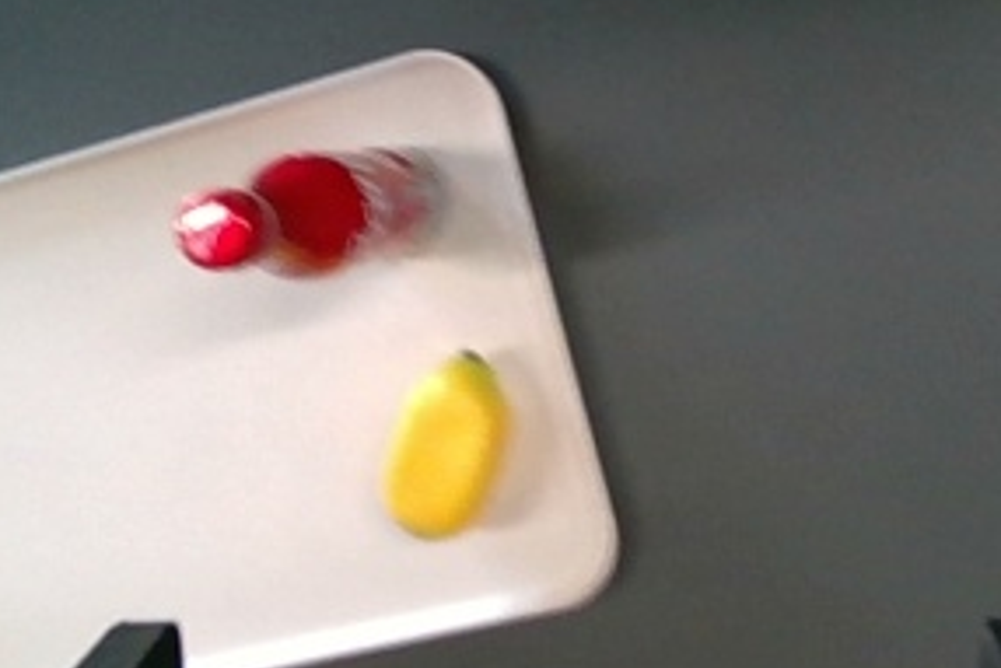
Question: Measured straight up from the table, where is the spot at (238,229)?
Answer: 0.187 meters

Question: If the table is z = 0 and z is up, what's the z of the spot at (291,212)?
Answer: 0.159 meters

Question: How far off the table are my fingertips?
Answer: 0.462 meters

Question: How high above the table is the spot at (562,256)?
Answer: 0.000 meters

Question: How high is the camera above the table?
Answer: 0.613 meters

